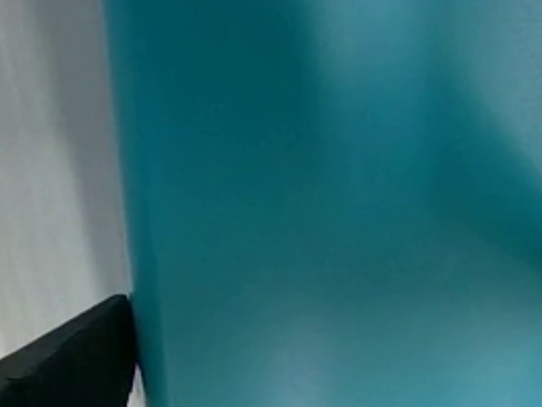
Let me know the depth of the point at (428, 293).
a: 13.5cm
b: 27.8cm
a
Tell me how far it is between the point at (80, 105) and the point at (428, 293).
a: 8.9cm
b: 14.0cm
a
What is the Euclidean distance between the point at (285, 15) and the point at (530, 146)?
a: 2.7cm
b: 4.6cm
b
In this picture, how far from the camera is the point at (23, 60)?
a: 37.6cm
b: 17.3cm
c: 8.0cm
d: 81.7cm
b
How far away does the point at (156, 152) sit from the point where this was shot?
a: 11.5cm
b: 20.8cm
a
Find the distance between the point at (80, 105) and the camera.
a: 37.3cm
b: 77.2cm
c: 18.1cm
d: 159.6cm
c
